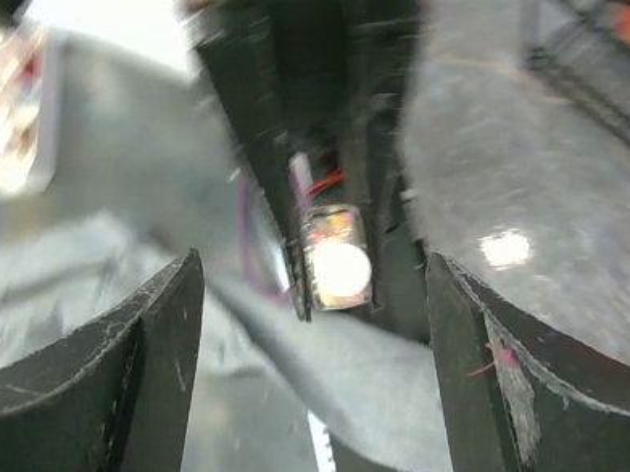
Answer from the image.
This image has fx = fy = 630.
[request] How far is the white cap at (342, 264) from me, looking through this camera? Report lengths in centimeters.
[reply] Roughly 21.2cm.
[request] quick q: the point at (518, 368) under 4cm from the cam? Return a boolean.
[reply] False
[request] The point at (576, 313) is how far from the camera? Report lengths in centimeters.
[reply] Roughly 51.0cm.
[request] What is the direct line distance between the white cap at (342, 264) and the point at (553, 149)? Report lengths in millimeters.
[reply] Roughly 399mm.
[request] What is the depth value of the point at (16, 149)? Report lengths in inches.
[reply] Roughly 26.8in.
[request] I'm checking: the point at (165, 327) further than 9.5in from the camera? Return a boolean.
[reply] False
